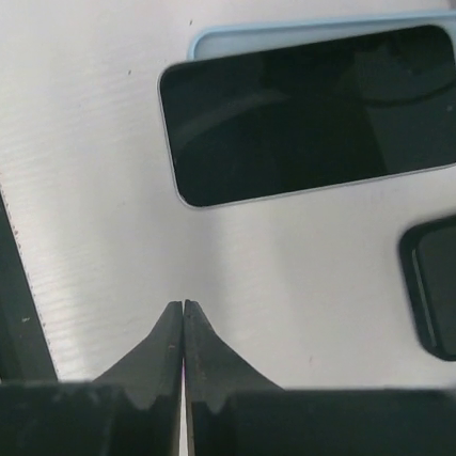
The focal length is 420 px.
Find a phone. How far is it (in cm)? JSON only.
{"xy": [265, 123], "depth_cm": 21.6}
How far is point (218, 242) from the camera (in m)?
0.221
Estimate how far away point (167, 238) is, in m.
0.219
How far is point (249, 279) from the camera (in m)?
0.224
